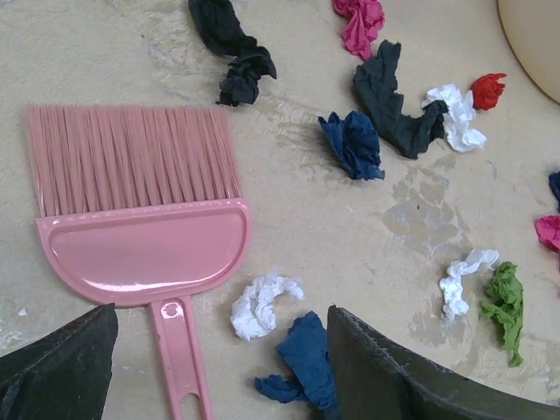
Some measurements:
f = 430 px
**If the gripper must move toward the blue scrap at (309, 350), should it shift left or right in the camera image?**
Right

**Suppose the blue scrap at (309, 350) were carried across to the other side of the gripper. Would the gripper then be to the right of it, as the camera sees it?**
Yes

